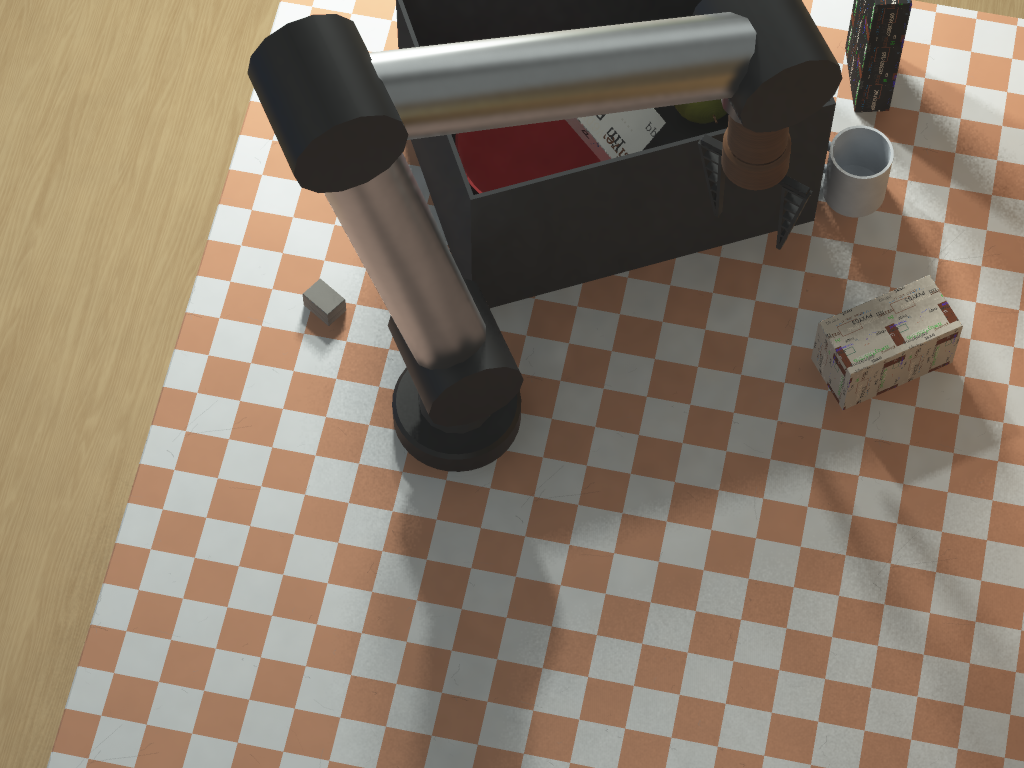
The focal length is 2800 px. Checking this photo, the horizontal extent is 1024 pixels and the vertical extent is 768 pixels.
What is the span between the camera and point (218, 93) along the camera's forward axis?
3907mm

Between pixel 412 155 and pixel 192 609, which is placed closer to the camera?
pixel 192 609

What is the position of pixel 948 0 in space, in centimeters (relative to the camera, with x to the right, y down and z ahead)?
(62.1, -54.6, 398.9)

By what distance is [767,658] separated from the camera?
2.736 metres

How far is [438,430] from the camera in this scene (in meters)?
2.815

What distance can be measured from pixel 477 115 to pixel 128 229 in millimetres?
1549

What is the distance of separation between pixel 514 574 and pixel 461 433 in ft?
0.503

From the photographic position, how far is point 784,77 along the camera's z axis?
96.29 inches

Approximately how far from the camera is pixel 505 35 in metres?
2.963

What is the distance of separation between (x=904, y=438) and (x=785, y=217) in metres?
0.293

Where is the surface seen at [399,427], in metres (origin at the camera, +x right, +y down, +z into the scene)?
(-0.113, 0.044, 2.820)

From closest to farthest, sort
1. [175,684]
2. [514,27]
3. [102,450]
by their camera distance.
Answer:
1. [175,684]
2. [514,27]
3. [102,450]

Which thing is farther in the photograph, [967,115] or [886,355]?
[967,115]

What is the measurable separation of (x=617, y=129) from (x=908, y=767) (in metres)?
0.723

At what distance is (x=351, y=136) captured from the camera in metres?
2.249

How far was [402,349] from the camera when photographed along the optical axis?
2736 mm

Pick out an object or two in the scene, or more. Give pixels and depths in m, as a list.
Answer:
- box [886,342]: 2.818 m
- mug [857,171]: 3.002 m

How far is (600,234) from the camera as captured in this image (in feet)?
9.392
